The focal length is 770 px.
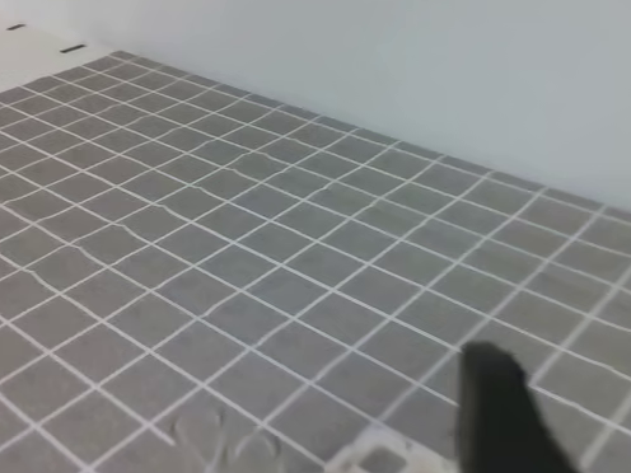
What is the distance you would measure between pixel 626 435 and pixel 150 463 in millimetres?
246

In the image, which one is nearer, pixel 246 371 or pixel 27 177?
pixel 246 371

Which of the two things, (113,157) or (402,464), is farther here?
(113,157)

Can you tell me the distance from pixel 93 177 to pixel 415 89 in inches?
11.39

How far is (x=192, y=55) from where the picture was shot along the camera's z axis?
859 millimetres

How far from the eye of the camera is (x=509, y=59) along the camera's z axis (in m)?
0.603

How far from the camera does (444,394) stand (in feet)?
1.423

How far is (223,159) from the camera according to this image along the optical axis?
0.688 m

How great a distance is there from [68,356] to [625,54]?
1.385 ft

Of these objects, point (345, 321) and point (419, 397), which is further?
point (345, 321)

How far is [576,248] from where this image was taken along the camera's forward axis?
0.554 m

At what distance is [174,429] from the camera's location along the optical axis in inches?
16.44

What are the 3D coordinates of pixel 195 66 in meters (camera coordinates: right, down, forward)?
(-0.135, -0.190, 0.866)

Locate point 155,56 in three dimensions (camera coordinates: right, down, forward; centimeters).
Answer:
(-18.7, -21.1, 90.6)

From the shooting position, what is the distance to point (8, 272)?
547 mm

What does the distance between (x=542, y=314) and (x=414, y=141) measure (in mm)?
257

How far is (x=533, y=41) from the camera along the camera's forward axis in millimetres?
583
